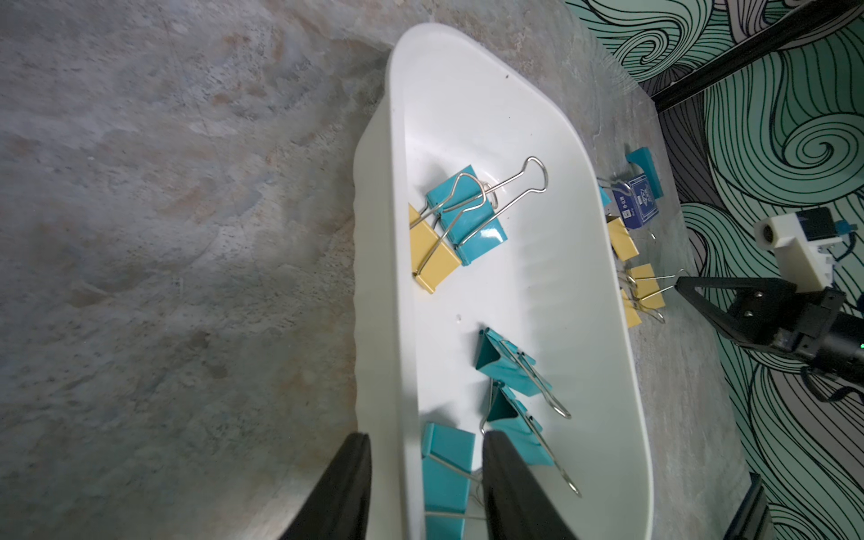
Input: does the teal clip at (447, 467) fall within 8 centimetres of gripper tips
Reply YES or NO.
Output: YES
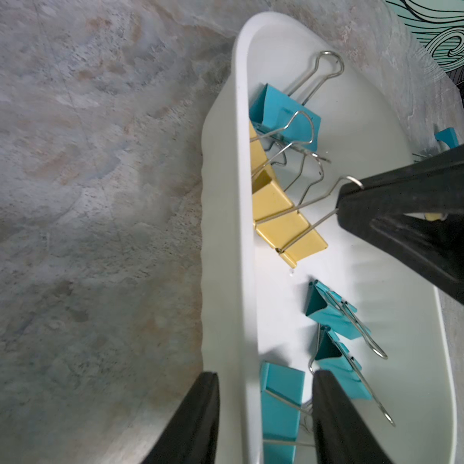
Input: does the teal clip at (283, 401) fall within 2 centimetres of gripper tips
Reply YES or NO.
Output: NO
